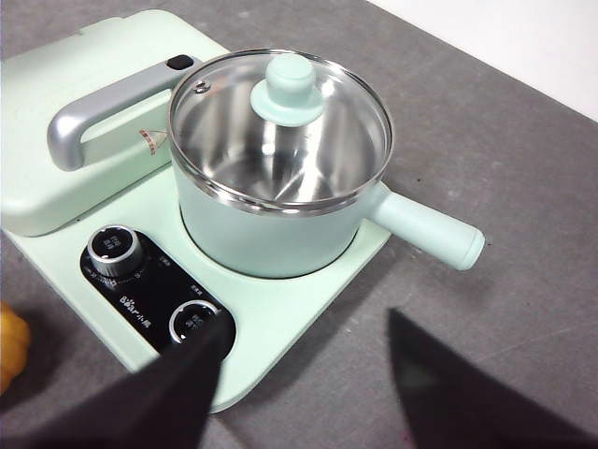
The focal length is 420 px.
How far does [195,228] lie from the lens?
1.005 ft

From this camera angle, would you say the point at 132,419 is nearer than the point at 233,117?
Yes

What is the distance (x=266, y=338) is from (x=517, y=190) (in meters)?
0.36

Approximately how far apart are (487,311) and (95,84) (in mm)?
403

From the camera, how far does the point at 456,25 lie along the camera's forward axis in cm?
65.1

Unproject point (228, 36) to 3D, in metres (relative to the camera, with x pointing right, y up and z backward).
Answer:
(-0.111, 0.267, -0.604)

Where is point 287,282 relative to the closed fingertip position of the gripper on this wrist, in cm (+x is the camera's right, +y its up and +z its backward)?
(-1.6, -1.5, -19.5)

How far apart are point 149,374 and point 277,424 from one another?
0.833 feet

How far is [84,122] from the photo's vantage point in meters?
0.29

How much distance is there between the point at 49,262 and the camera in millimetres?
301

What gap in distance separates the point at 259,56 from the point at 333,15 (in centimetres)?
41.4

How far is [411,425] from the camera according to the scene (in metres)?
0.10

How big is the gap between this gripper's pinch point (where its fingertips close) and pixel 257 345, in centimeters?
17.6

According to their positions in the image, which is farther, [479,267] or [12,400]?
[479,267]

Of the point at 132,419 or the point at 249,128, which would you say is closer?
the point at 132,419

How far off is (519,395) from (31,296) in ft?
1.22

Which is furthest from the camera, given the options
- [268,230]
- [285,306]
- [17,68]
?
[17,68]

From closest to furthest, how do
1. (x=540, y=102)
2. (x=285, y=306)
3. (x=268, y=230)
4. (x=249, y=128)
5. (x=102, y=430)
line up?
(x=102, y=430), (x=268, y=230), (x=249, y=128), (x=285, y=306), (x=540, y=102)

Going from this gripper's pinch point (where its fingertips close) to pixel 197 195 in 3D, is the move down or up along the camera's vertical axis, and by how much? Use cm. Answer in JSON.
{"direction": "up", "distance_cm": 4.7}

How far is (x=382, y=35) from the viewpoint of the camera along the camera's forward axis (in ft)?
2.16

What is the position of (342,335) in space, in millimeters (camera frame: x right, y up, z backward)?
(30, -95, -358)

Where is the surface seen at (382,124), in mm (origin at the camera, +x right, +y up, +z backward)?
(54, 70, -301)

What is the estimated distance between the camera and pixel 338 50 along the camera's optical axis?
0.62 m

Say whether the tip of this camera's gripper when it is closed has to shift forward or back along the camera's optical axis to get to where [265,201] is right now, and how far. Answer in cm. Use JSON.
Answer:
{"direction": "forward", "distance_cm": 12.4}

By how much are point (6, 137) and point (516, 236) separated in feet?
1.56

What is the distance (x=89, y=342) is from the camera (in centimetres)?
32.7

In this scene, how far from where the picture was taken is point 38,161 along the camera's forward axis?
30.9 centimetres
